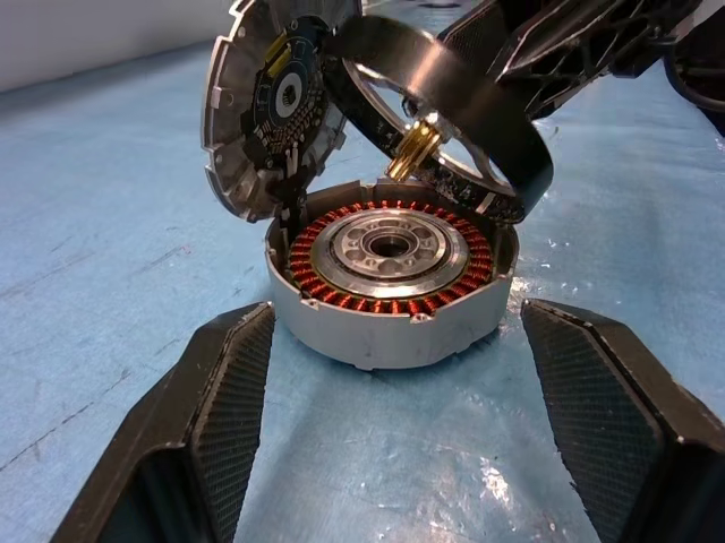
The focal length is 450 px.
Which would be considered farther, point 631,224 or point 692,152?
point 692,152

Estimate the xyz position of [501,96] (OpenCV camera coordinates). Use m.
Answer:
(0.031, -0.042, 0.100)

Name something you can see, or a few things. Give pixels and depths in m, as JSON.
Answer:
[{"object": "housing", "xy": [392, 284], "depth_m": 0.150}, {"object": "lid", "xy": [265, 106], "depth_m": 0.134}]

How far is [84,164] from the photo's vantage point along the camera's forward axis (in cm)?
31.4

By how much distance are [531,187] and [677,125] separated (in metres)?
0.323

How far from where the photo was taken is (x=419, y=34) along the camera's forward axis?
0.099 m

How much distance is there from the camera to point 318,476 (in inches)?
4.82

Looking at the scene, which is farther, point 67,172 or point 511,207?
point 67,172

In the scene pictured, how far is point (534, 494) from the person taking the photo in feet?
0.378

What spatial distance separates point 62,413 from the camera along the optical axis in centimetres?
14.2

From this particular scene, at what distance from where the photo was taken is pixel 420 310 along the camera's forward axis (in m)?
0.142

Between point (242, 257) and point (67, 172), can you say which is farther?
point (67, 172)

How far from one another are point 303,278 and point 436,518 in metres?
0.084

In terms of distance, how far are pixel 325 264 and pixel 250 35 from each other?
7.6cm

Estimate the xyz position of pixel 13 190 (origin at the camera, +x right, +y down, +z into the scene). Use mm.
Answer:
(-227, -58, 282)

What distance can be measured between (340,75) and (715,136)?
1.113 ft

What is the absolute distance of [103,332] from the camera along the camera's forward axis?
0.173 metres

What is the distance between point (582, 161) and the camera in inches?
11.73
